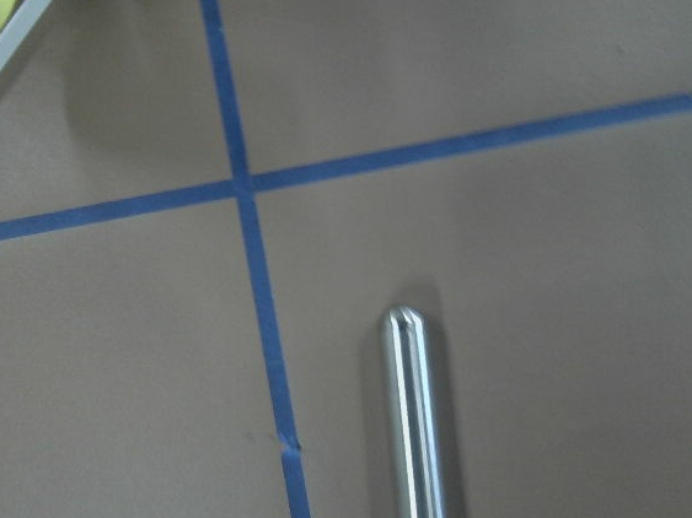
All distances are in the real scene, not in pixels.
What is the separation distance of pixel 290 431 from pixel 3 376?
0.513 feet

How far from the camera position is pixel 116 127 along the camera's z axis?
0.996ft

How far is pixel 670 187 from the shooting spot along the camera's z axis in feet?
0.972

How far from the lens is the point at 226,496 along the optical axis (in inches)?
11.54

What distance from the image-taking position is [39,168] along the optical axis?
0.303m

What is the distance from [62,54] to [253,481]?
0.250 metres

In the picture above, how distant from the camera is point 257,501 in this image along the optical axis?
0.293 meters

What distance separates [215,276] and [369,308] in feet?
0.270

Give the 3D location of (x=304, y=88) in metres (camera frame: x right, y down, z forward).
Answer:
(-0.022, -0.090, 0.302)

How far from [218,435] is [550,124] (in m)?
0.236

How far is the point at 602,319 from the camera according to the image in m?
0.294

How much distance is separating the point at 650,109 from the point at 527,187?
74mm

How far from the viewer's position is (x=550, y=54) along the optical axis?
0.986 feet

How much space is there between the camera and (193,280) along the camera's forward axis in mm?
299

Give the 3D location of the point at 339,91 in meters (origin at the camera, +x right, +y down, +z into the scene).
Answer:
(-0.003, -0.088, 0.302)

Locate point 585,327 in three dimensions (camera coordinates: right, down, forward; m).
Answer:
(0.122, 0.035, 0.294)

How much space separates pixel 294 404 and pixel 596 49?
0.242 metres

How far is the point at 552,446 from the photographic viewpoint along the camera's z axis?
29.2 cm
